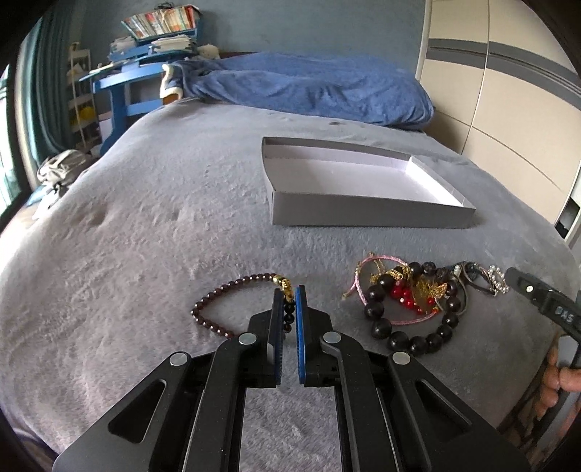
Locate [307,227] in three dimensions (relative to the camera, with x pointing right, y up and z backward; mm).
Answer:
(16, 12, -216)

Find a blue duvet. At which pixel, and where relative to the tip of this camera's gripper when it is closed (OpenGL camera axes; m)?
[309,86], offset (0.087, 0.751, -0.739)

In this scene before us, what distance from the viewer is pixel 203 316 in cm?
13.1

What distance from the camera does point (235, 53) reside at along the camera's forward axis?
48.31 inches

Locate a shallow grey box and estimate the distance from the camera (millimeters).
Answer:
(363, 212), 211 millimeters

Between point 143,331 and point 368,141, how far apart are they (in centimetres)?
63.2

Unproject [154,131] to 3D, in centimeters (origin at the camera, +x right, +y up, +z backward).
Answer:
(-34.2, 27.1, -43.6)

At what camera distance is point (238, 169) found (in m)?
0.30

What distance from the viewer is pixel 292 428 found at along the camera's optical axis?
0.272 ft

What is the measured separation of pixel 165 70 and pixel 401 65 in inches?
75.66

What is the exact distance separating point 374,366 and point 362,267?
12.2 cm

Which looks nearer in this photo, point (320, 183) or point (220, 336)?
point (220, 336)

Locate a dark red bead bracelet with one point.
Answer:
[217, 301]

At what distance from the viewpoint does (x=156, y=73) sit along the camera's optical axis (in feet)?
2.94

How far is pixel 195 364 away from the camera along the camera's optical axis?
6.4 centimetres

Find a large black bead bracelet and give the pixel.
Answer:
[399, 337]

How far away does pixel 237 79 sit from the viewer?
0.83 m

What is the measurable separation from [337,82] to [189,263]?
116.8 centimetres

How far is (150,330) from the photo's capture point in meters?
0.11

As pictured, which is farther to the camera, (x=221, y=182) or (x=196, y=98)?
(x=196, y=98)
